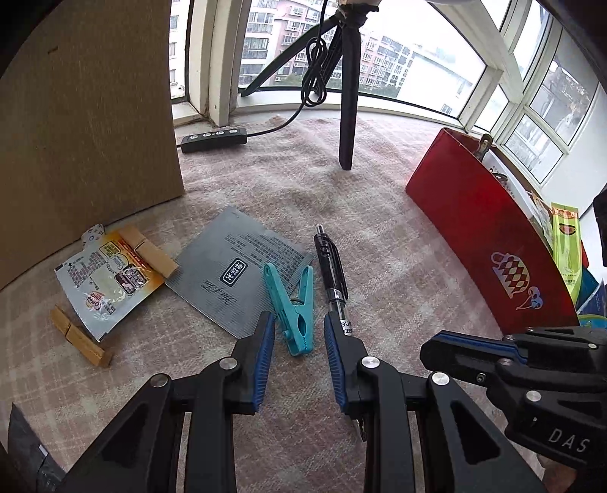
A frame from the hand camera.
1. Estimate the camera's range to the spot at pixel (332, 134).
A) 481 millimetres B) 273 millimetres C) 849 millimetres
B
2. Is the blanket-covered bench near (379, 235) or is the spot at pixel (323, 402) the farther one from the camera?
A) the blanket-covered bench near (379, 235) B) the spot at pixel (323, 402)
A
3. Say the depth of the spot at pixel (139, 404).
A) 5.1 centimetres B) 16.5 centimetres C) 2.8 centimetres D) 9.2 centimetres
A
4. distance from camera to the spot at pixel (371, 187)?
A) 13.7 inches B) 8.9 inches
B
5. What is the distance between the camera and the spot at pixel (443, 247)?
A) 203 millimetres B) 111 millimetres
A
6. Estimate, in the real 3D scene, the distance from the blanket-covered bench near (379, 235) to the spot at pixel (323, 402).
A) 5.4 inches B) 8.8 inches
A
